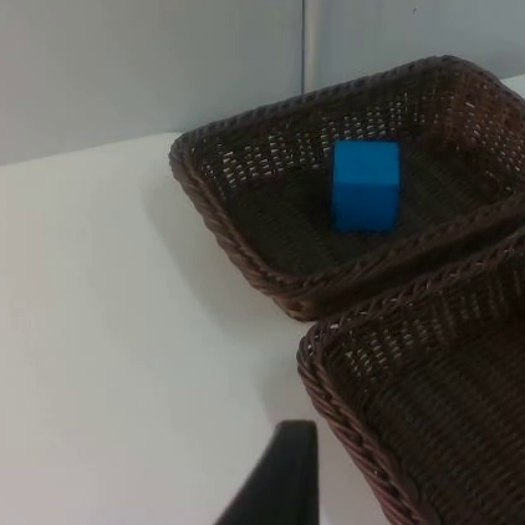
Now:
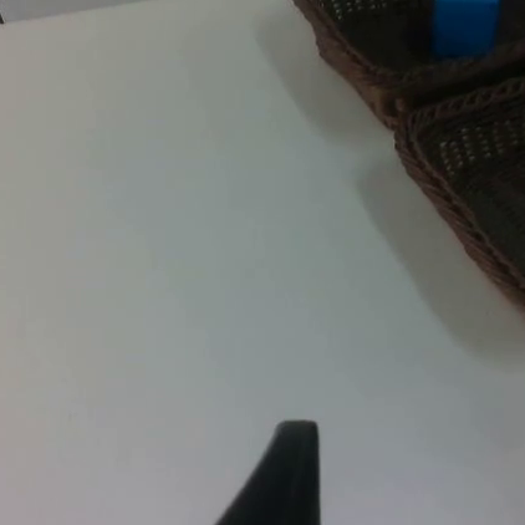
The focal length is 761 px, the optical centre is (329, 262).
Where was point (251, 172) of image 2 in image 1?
[140, 382]
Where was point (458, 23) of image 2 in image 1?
[359, 201]
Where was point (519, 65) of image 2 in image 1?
[425, 257]
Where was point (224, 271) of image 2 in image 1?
[109, 524]
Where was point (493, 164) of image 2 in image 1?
[404, 365]
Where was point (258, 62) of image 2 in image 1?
[146, 237]
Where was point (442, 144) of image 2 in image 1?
[349, 354]
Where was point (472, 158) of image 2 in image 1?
[382, 361]
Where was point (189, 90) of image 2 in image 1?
[68, 276]
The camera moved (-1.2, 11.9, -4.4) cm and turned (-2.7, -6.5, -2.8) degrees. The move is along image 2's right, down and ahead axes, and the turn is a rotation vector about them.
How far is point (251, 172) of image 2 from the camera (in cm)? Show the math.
Match in image 1: (140, 382)
Lens distortion: small
Without the rotation = (140, 382) rotated by (2.7, 6.5, 2.8) degrees = (226, 336)
Parallax in y = 336 - 172 = 164 px
Pixels from centre = 336 - 262 = 74 px
Depth = (focal length · move down - pixels from centre · move ahead) / parallax = (761 · 11.9 - 74 · (-4.4)) / 164 = (9055.9 - (-325.6)) / 164 = 9381.5 / 164 = 57.2 cm
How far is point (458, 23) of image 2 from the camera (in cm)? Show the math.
Match in image 1: (359, 201)
Lens distortion: small
Without the rotation = (359, 201) rotated by (2.7, 6.5, 2.8) degrees = (450, 168)
Parallax in y = 168 - 23 = 145 px
Pixels from centre = 168 - 262 = -94 px
Depth = (focal length · move down - pixels from centre · move ahead) / parallax = (761 · 11.9 - (-94) · (-4.4)) / 145 = (9055.9 - 413.6) / 145 = 8642.3 / 145 = 59.6 cm
